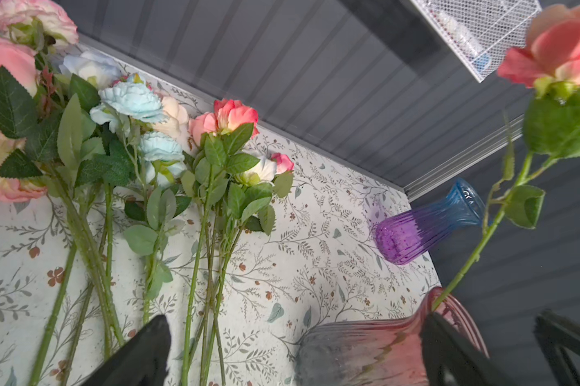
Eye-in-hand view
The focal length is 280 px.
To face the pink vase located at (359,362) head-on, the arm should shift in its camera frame down.
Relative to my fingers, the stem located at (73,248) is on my left.
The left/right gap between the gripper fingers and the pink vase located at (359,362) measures 2.9 inches to the right.
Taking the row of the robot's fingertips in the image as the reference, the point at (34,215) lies above it.
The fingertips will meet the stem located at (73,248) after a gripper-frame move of 9.2 inches to the left, 4.4 inches down and 6.6 inches forward.
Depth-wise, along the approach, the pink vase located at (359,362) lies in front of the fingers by 5.0 inches.
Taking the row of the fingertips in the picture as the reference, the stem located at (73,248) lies above it.
